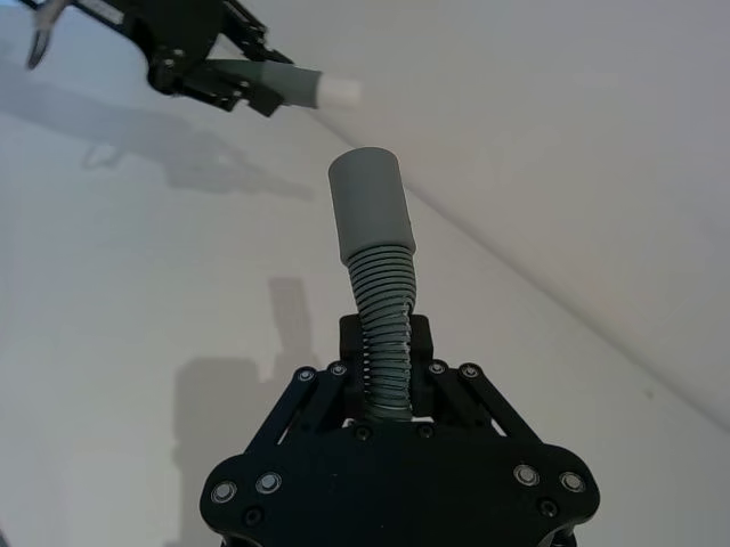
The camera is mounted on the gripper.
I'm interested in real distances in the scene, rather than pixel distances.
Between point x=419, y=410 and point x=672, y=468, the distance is thirty-nine centimetres.
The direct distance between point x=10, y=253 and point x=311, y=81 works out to twenty-seven centimetres.
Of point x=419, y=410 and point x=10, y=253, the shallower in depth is point x=419, y=410.
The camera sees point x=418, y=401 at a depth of fifteen centimetres.
